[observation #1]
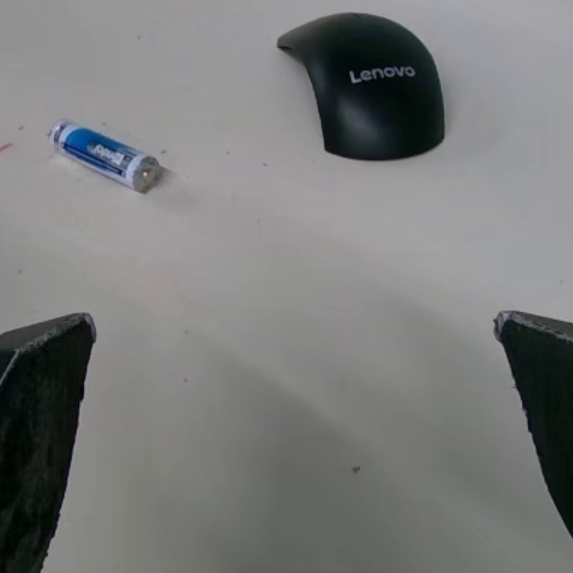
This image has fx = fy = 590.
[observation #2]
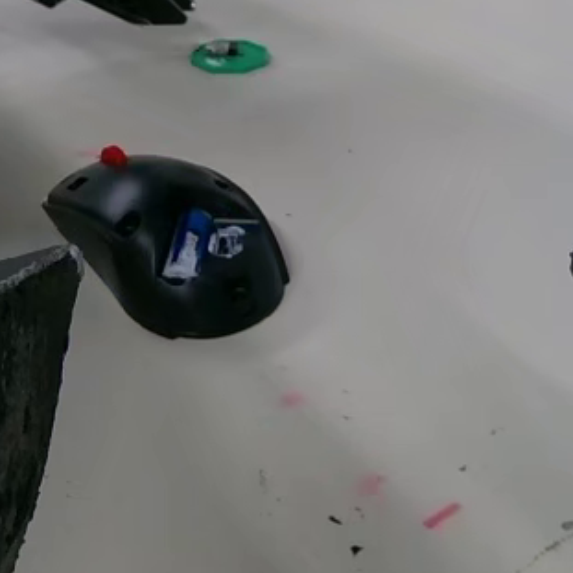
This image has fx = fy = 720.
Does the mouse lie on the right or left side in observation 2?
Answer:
Left
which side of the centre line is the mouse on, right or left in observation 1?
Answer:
Right
